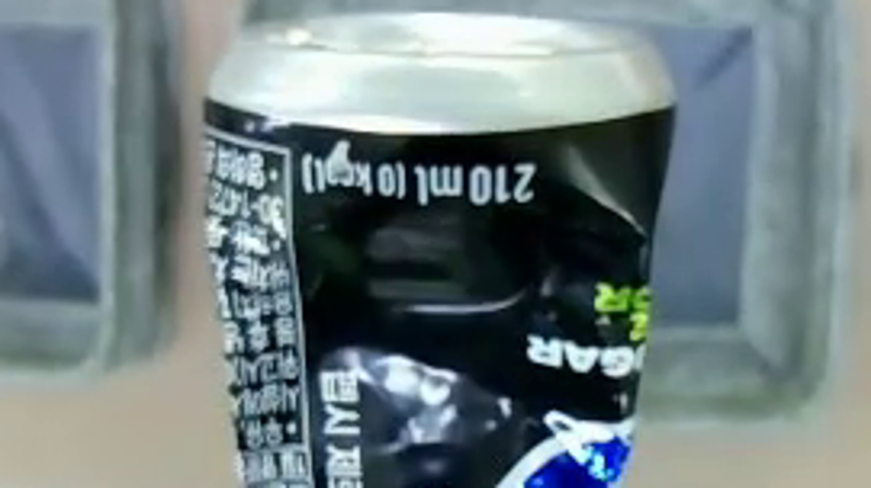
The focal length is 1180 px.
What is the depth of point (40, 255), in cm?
66.2
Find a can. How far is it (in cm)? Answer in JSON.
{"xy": [435, 184], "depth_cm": 10.1}
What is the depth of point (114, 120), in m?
0.557
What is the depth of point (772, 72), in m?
0.566
